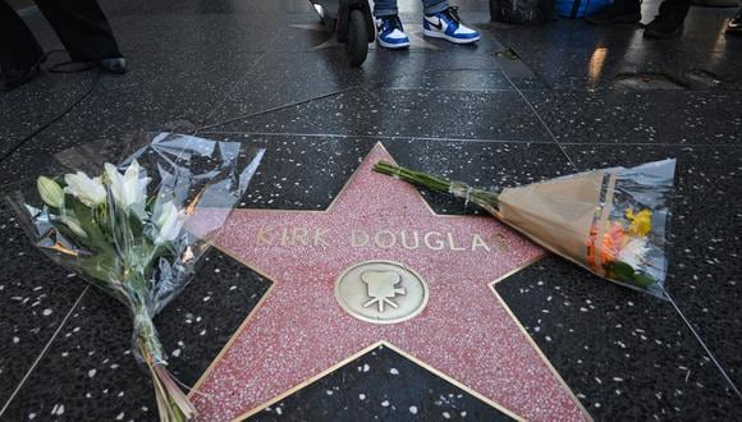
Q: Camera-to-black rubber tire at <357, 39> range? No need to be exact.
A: Looks like 2.1 meters.
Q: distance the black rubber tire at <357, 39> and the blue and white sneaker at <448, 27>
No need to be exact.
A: About 0.6 meters, straight-line.
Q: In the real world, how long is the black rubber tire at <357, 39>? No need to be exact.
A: I make the black rubber tire at <357, 39> about 0.2 meters.
